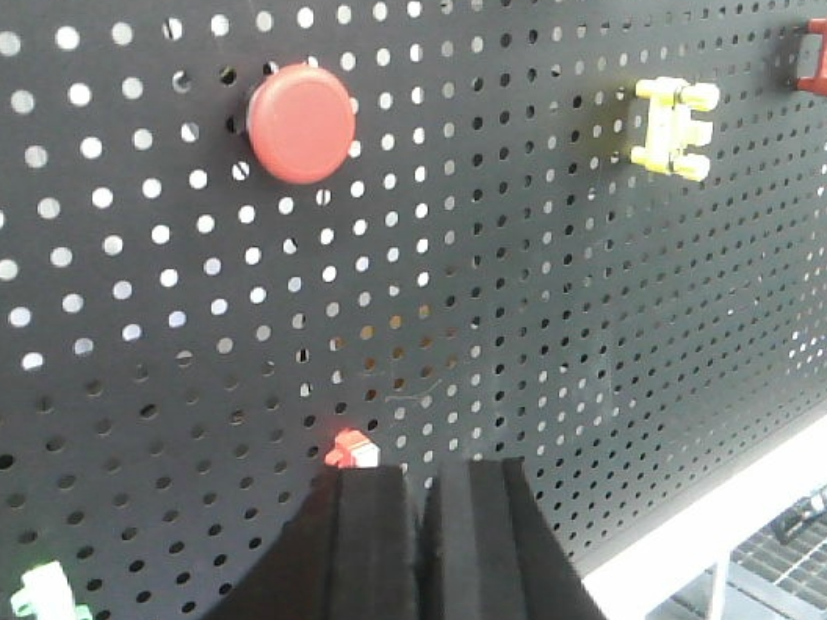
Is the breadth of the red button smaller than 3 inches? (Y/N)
Y
